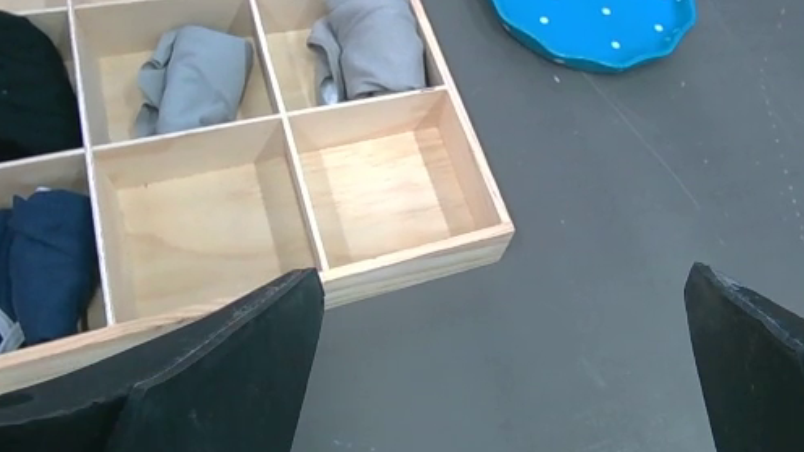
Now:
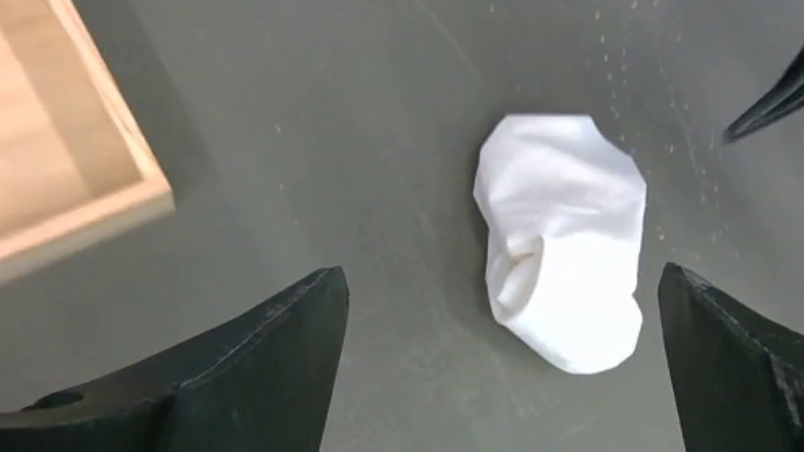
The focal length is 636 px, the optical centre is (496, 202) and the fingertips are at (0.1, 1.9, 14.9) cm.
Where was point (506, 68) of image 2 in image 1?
[717, 201]
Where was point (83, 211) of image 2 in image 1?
[457, 239]
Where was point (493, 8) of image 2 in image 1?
[706, 161]
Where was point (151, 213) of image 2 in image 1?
[489, 255]
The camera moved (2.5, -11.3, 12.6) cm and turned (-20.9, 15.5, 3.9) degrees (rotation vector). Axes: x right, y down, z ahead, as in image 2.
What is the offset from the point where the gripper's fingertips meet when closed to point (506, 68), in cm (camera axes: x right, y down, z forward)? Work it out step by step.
In image 1: (717, 201)
Lens distortion: small
Corrected for the turn = (717, 201) rotated by (20.9, -15.5, -3.9) degrees = (535, -46)
Shift in y = -46 - 68 = -114 px
Pixels from centre = -46 - 202 = -248 px
Depth = (focal length * move down - pixels from centre * move ahead) / shift = (636 * (-11.3) - (-248) * 12.6) / (-114) = (-7186.8 - (-3124.8)) / (-114) = -4062 / (-114) = 35.6 cm
Right of the camera = (x - centre x) * depth / focal length = (506 - 496) * 35.6 / 636 = 0.6 cm
Down from the camera = (y - centre y) * depth / focal length = (68 - 202) * 35.6 / 636 = -7.5 cm
From the fingertips = (right, down, depth) - fingertips = (0.6, -7.5, 35.6) - (0.1, 1.9, 14.9) = (0.5, -9.4, 20.7) cm
Between the fingers? no
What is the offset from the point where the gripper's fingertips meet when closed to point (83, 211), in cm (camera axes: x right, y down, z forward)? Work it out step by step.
In image 1: (457, 239)
Lens distortion: small
Corrected for the turn = (457, 239) rotated by (20.9, -15.5, -3.9) degrees = (263, 4)
Shift in y = 4 - 211 = -207 px
Pixels from centre = 4 - 202 = -198 px
Depth = (focal length * move down - pixels from centre * move ahead) / shift = (636 * (-11.3) - (-198) * 12.6) / (-207) = (-7186.8 - (-2494.8)) / (-207) = -4692 / (-207) = 22.7 cm
Right of the camera ~ -14.9 cm
Down from the camera ~ 0.3 cm
From the fingertips = (right, down, depth) - fingertips = (-14.9, 0.3, 22.7) - (0.1, 1.9, 14.9) = (-15.0, -1.6, 7.8) cm
Between the fingers? no
